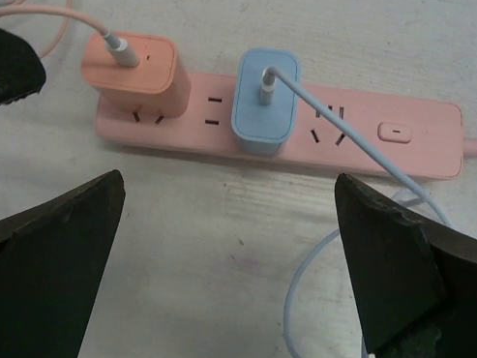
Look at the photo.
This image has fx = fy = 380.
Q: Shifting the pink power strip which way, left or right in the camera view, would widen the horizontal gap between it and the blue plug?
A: right
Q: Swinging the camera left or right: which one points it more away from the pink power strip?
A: left
